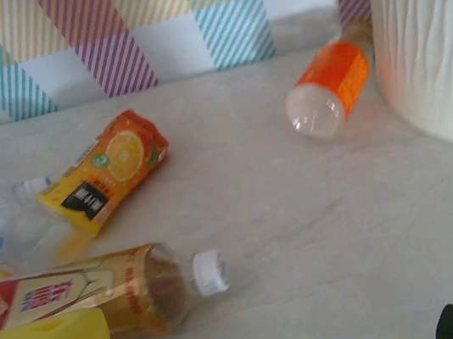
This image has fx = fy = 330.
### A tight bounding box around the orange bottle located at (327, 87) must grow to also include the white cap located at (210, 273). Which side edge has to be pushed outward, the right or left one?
left

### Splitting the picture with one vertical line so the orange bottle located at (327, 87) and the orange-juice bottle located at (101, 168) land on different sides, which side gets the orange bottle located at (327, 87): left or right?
right

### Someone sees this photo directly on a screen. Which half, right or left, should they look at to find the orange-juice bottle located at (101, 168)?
left

